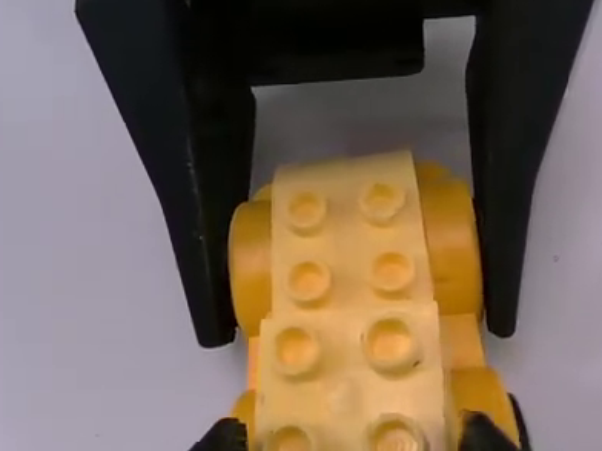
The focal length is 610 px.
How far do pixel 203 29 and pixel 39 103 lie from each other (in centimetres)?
10.7

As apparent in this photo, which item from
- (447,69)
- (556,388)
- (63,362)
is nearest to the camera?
(556,388)

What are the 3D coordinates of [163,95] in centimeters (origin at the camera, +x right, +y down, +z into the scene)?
(-2.7, -2.6, 12.1)

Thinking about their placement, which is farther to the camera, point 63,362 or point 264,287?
point 63,362

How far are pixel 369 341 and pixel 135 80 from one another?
0.07 meters

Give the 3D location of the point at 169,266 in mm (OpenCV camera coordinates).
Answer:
(-37, 12, 174)

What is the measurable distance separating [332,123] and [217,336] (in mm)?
83

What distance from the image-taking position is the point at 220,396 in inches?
6.02

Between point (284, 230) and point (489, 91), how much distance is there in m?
0.05

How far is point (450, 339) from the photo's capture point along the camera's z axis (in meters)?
0.12

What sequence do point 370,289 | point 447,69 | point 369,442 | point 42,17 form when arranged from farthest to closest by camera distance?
point 42,17 > point 447,69 > point 370,289 > point 369,442

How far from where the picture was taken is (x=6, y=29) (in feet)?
0.78

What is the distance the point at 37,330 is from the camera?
0.17 meters

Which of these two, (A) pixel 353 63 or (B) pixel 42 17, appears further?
(B) pixel 42 17

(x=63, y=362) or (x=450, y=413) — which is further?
(x=63, y=362)

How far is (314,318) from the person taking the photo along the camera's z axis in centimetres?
11.3

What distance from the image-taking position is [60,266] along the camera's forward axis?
18.0cm

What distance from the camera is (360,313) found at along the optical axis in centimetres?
11.1

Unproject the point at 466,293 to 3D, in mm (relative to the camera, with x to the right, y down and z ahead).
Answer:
(35, 14, 124)

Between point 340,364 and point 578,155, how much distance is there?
106 millimetres

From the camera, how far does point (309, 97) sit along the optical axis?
0.644 feet

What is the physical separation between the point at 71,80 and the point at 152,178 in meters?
0.11

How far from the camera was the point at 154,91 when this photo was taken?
0.397 ft
